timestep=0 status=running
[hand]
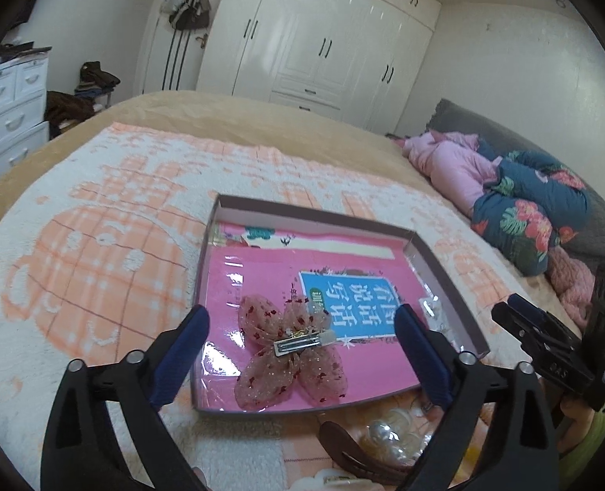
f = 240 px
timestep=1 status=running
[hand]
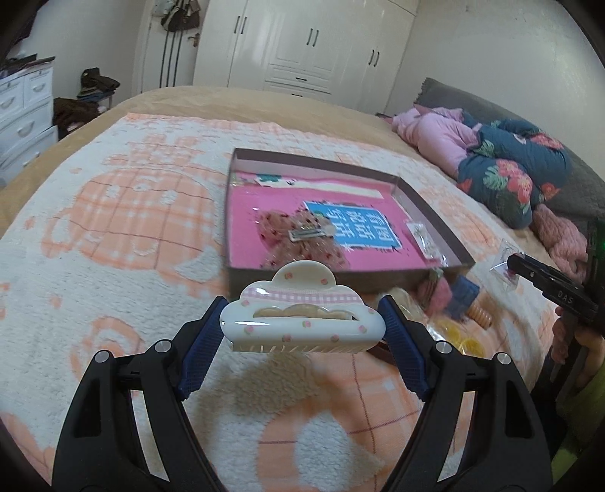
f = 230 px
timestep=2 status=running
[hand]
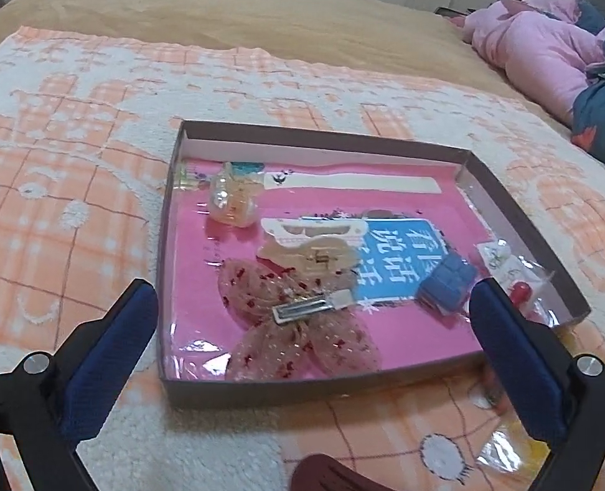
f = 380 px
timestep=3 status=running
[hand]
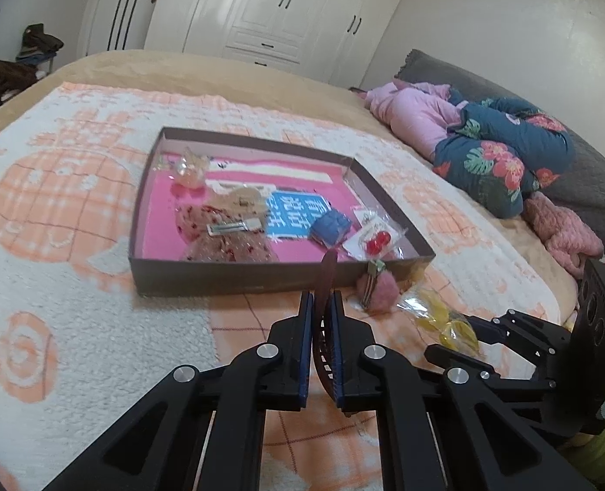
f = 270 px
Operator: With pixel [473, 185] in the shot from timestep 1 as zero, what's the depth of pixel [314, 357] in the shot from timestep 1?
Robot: -485 millimetres.
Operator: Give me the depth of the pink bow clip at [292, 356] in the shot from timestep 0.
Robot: 156 millimetres.
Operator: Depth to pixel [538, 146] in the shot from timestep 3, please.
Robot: 579 millimetres.
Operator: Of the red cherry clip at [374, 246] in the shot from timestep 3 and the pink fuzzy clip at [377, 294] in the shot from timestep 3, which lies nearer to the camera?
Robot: The pink fuzzy clip.
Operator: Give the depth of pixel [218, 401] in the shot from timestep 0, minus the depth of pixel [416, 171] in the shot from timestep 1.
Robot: -478 millimetres.
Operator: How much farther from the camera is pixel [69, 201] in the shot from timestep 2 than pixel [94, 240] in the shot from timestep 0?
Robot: 64 millimetres.
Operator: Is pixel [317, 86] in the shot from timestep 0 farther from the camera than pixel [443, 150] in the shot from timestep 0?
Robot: Yes.
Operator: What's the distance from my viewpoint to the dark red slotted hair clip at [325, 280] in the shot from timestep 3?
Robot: 109 millimetres.
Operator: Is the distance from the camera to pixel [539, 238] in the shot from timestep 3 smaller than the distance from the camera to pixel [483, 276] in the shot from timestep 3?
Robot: No.
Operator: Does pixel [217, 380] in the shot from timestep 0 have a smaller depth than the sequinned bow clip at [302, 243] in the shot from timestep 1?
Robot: Yes.
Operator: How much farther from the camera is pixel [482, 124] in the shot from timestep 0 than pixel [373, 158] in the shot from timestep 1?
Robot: 771 millimetres.
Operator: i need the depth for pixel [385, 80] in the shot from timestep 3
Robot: 2289 millimetres.
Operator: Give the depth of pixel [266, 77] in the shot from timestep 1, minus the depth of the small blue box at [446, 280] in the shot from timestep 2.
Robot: 1807 millimetres.
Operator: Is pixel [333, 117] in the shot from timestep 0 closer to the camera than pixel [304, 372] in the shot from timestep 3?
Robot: No.
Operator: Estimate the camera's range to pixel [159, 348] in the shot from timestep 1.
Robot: 64 millimetres.
